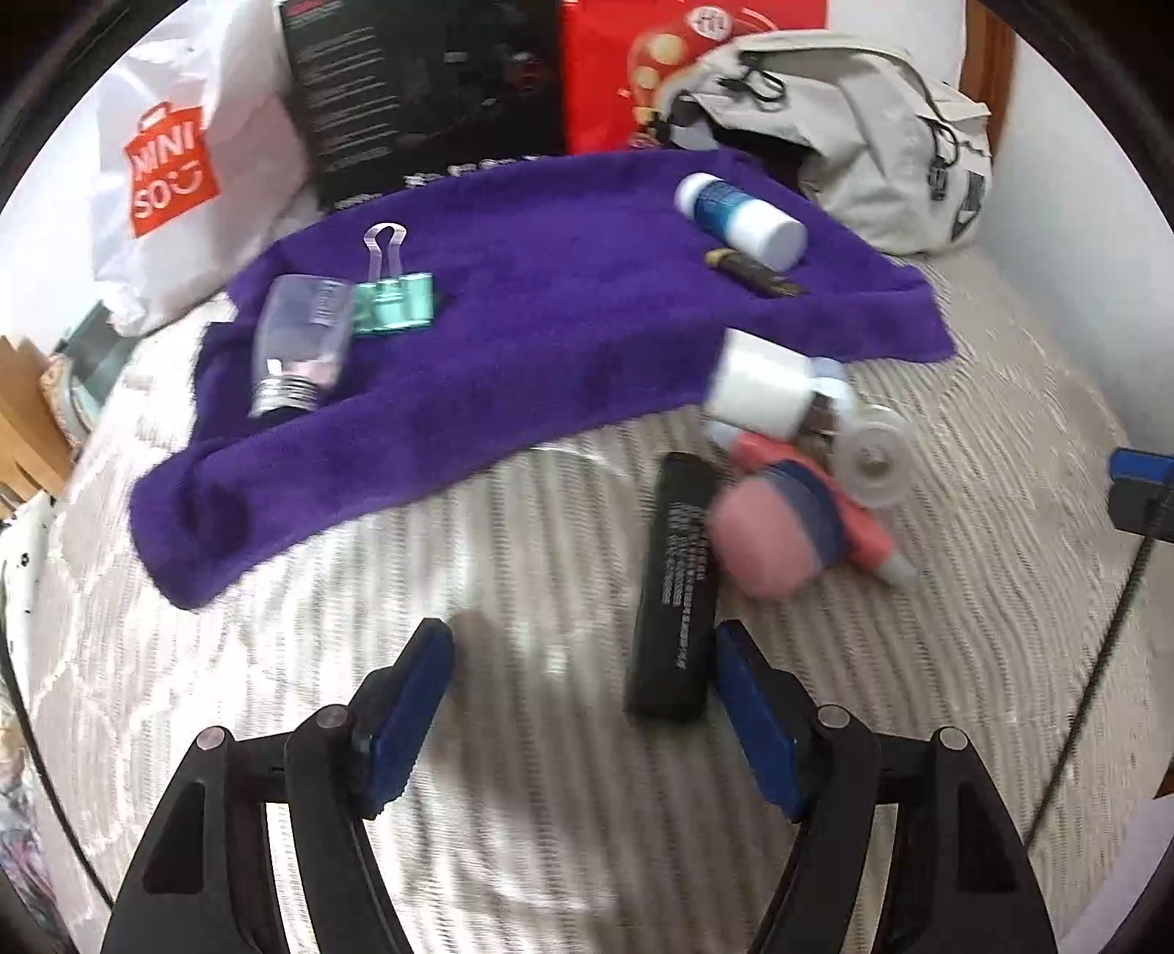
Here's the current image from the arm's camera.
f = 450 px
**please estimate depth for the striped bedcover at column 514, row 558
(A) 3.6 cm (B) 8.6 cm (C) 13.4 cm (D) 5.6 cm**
(C) 13.4 cm

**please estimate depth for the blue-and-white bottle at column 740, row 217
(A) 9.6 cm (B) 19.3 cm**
(B) 19.3 cm

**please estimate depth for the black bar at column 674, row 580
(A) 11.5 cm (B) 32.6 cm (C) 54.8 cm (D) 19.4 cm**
(A) 11.5 cm

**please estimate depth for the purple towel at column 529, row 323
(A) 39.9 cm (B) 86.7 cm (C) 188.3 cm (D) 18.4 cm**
(D) 18.4 cm

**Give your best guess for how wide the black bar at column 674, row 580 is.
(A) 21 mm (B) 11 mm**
(A) 21 mm

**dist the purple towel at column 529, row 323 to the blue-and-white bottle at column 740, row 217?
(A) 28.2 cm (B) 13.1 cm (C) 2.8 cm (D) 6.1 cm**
(B) 13.1 cm

